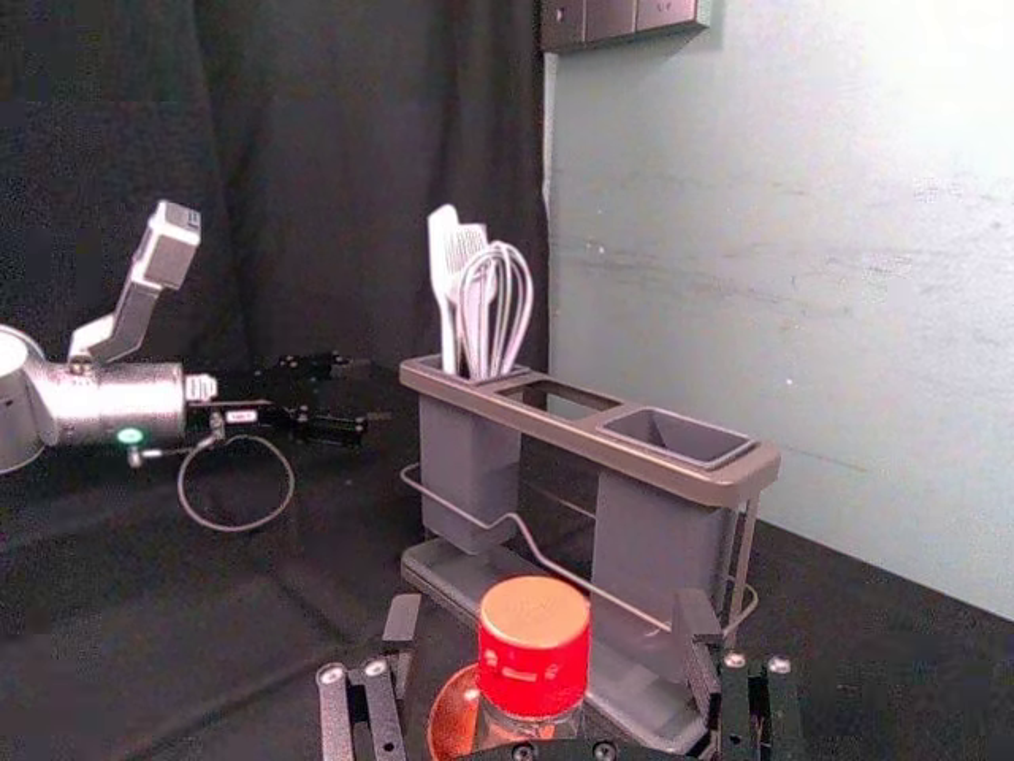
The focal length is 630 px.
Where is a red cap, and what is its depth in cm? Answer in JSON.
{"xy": [533, 617], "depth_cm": 15.6}
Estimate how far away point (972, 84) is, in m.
0.608
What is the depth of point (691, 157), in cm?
83.6
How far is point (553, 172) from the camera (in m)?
1.016
